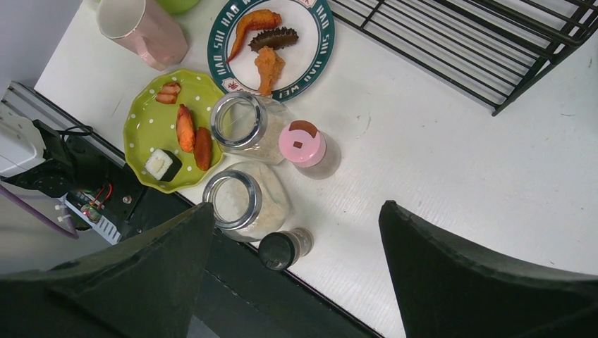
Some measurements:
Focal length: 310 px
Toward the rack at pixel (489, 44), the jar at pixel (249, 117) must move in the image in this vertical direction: up.
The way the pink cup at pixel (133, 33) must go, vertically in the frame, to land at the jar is down.
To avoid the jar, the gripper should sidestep right.
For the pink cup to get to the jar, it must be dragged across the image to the right.
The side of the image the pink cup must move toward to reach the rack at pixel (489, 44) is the right.
